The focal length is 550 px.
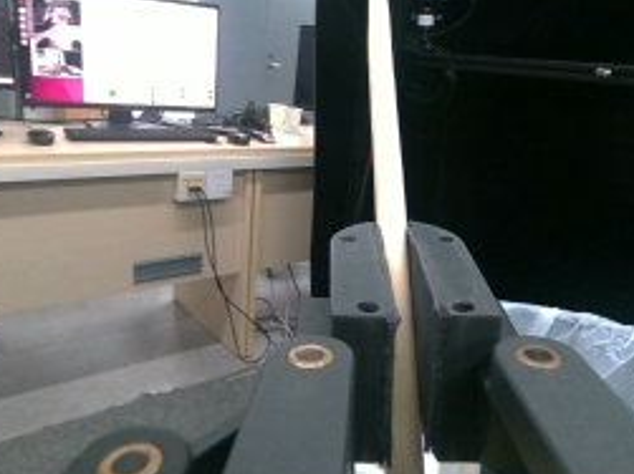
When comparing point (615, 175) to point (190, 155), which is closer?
point (615, 175)

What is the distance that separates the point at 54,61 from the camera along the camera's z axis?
1.648 m

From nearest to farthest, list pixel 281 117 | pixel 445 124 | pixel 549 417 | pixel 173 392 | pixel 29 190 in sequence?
1. pixel 549 417
2. pixel 29 190
3. pixel 445 124
4. pixel 173 392
5. pixel 281 117

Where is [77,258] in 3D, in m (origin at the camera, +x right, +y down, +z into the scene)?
(-0.640, 0.058, 1.486)

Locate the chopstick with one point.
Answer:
[382,127]

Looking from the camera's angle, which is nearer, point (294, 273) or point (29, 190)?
point (29, 190)

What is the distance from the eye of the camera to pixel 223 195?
1675 millimetres

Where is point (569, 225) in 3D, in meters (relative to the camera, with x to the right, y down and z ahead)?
(0.585, -0.026, 1.246)

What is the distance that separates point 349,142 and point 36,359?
4.045ft

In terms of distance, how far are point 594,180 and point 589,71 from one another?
9.16 inches

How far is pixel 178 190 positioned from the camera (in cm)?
158.7

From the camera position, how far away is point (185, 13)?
181.5 centimetres

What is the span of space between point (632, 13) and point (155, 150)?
122.9 centimetres

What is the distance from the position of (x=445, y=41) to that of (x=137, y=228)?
3.274ft

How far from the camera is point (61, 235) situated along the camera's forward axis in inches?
56.89

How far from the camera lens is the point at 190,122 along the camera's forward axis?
1.971m

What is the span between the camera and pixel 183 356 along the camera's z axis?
6.201ft

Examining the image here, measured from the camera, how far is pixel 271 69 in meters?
5.202
